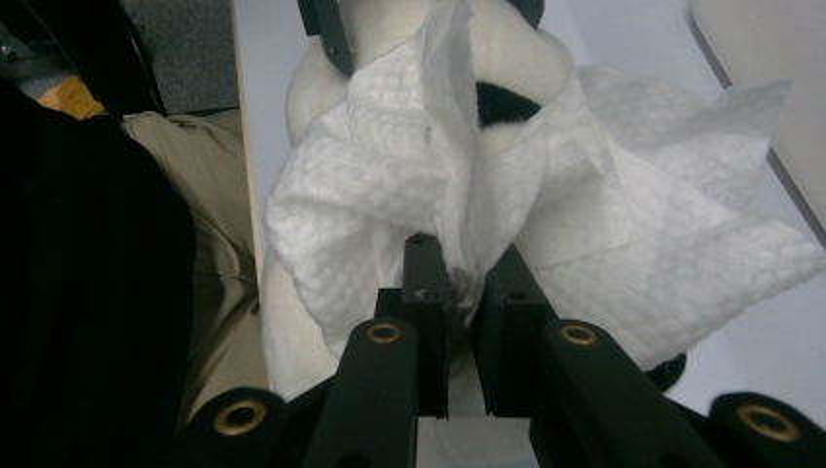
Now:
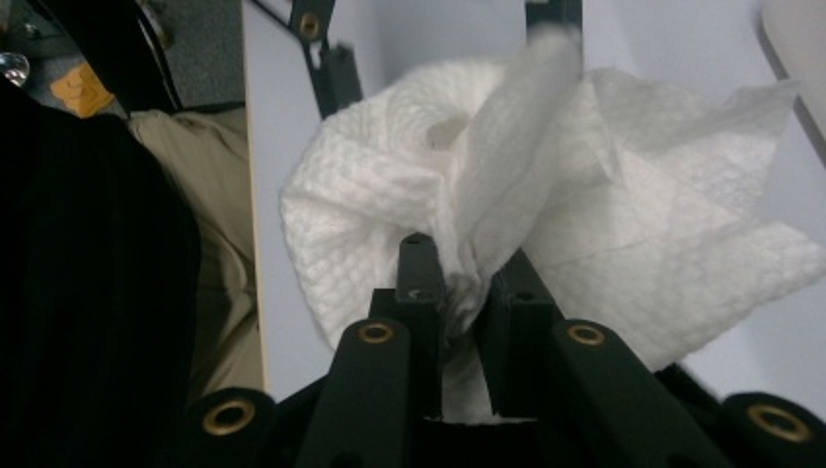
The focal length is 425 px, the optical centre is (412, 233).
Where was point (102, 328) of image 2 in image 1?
[105, 306]
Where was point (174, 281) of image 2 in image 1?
[171, 266]
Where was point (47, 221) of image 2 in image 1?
[52, 206]
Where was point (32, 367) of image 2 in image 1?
[40, 341]
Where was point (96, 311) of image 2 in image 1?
[100, 290]
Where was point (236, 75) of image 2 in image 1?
[217, 92]
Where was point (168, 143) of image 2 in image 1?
[162, 140]
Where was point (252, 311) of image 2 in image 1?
[247, 299]
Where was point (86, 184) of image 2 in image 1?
[87, 173]
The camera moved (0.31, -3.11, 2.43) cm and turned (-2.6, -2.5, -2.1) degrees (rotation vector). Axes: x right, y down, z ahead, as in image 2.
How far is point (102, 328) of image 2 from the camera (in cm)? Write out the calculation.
In image 1: (105, 306)
Lens distortion: small
Corrected for the turn = (105, 306) rotated by (2.6, 2.5, 2.1) degrees = (132, 274)
Parallax in y = 274 - 328 = -54 px
Pixels from centre = 274 - 233 = 41 px
Depth = (focal length × move down - pixels from centre × move ahead) / parallax = (425 × (-3.11) - 41 × 2.43) / (-54) = (-1321.75 - 99.63) / (-54) = -1421.38 / (-54) = 26.3 cm
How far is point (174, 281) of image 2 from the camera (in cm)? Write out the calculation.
In image 1: (171, 266)
Lens distortion: small
Corrected for the turn = (171, 266) rotated by (2.6, 2.5, 2.1) degrees = (195, 238)
Parallax in y = 238 - 281 = -43 px
Pixels from centre = 238 - 233 = 5 px
Depth = (focal length × move down - pixels from centre × move ahead) / parallax = (425 × (-3.11) - 5 × 2.43) / (-43) = (-1321.75 - 12.15) / (-43) = -1333.9 / (-43) = 31.0 cm
